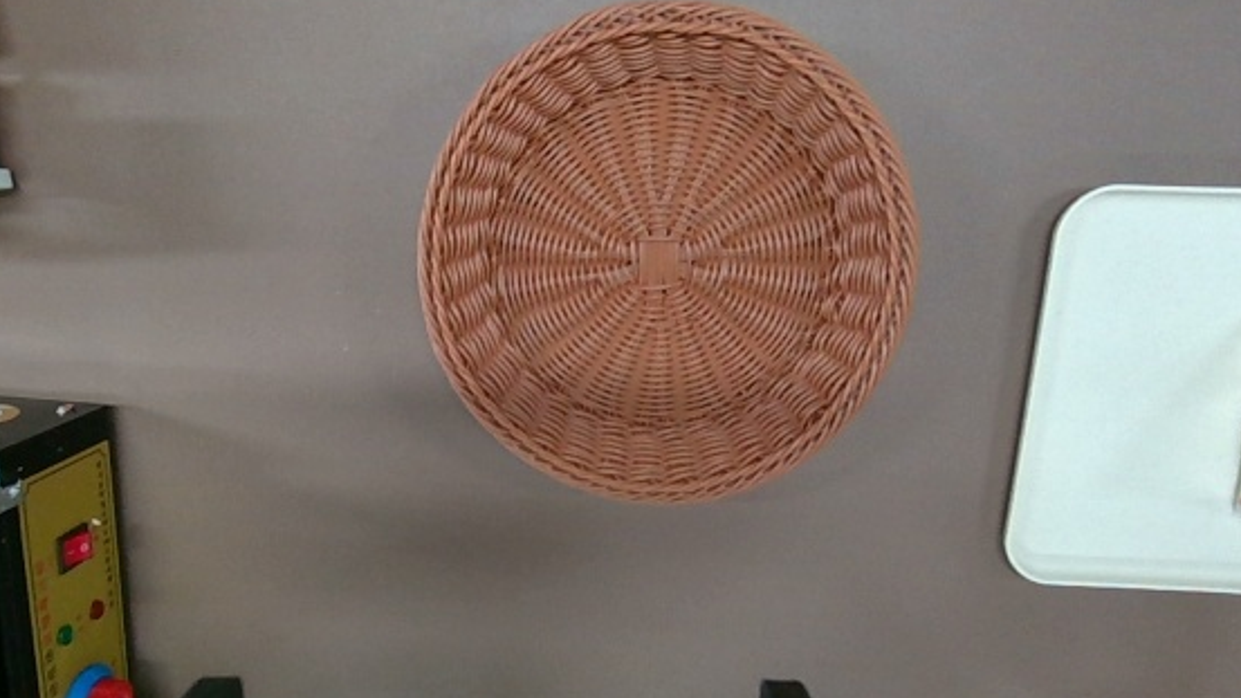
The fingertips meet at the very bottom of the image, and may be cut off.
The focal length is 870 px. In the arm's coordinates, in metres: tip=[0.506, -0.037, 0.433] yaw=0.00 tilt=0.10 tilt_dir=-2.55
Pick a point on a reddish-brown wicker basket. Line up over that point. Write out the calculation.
Reddish-brown wicker basket: pixel (669, 234)
Going straight down, the gripper lands at: (605, 351)
Error right in the image ~ 0.042 m
Error up in the image ~ 0.075 m
Image right, in the arm's axes = (cos(yaw), sin(yaw)) = (cos(0.00), sin(0.00)) = (1.000, 0.000)
Image up, in the arm's axes = (-sin(yaw), cos(yaw)) = (0.000, 1.000)
Move = error right * image right + error up * image up = 0.042 * (1.000, 0.000) + 0.075 * (0.000, 1.000) = (0.042, 0.075) m
Target = tip + move = (0.506, -0.037) + (0.042, 0.075) = (0.548, 0.038) m
Length of the move = sqrt(0.042**2 + 0.075**2) = 0.086 m
Lined up before the move (within 0.02 m)? 0.086 >= 0.02, so no
